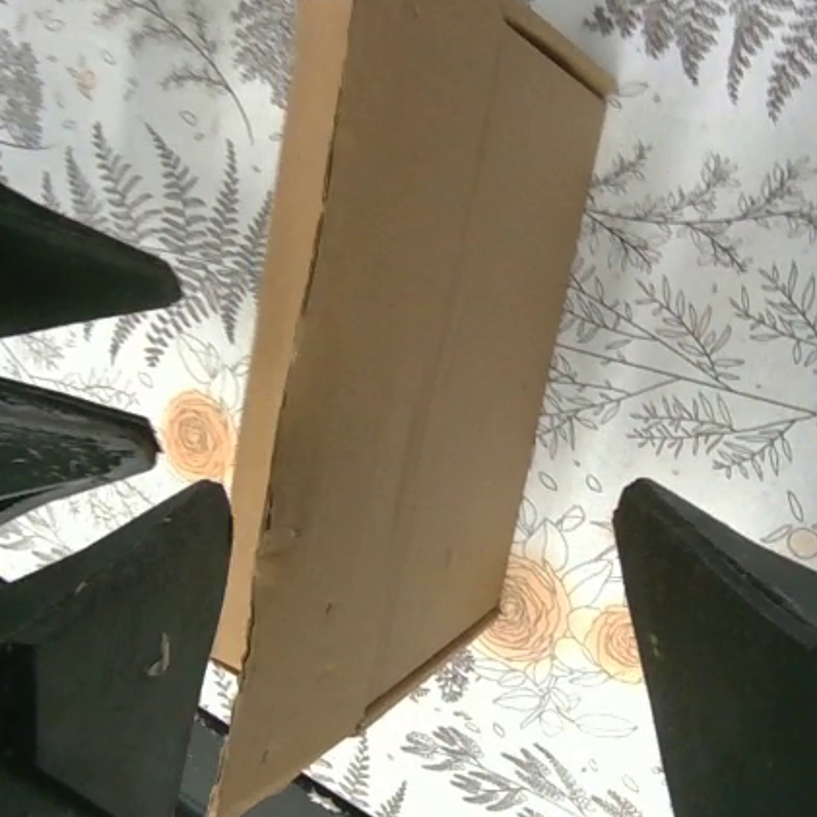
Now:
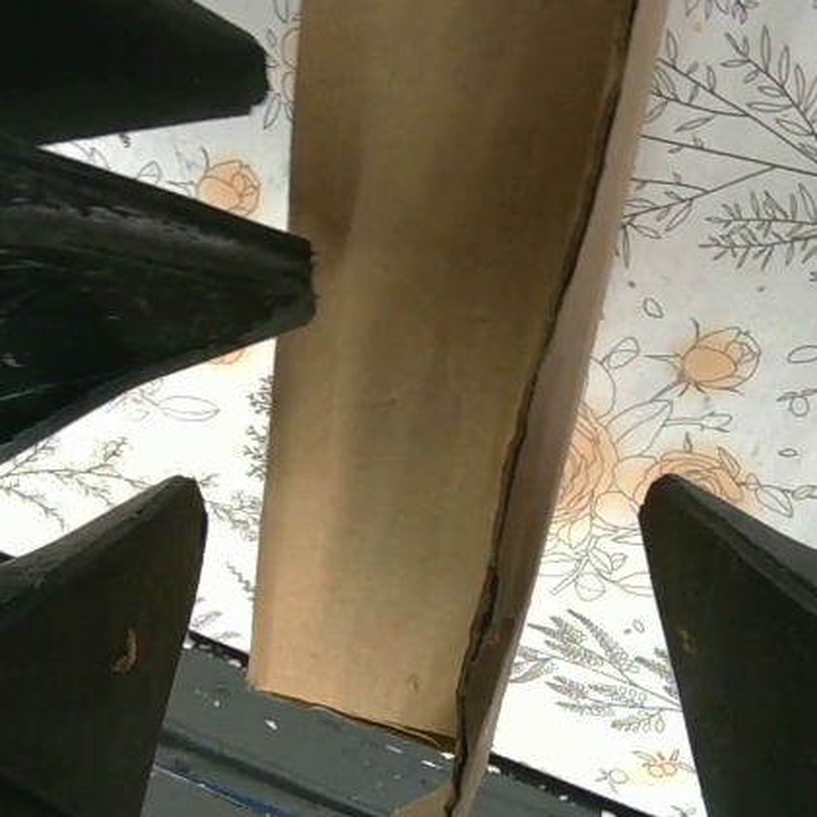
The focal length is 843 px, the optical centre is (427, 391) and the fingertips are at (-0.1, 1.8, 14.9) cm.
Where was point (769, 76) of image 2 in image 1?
[670, 311]
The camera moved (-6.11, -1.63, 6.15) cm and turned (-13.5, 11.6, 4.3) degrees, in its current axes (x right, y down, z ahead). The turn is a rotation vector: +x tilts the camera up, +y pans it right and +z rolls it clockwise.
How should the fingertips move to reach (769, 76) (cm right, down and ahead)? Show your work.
In image 1: (670, 311)
Lens distortion: small
With the camera's turn undone = (670, 311) rotated by (13.5, -11.6, -4.3) degrees = (486, 96)
Disparity in x = 486 - 769 = -283 px
Pixels from centre = 486 - 427 = 59 px
Depth = (focal length * move right - pixels from centre * move ahead) / disparity = (843 * (-6.11) - 59 * 6.15) / (-283) = (-5150.73 - 362.85) / (-283) = -5513.58 / (-283) = 19.5 cm
Right of the camera = (x - centre x) * depth / focal length = (769 - 427) * 19.5 / 843 = 7.9 cm
Down from the camera = (y - centre y) * depth / focal length = (76 - 391) * 19.5 / 843 = -7.3 cm
From the fingertips = (right, down, depth) - fingertips = (7.9, -7.3, 19.5) - (-0.1, 1.8, 14.9) = (8.0, -9.1, 4.6) cm
Would the fingertips close on that exact spot? no
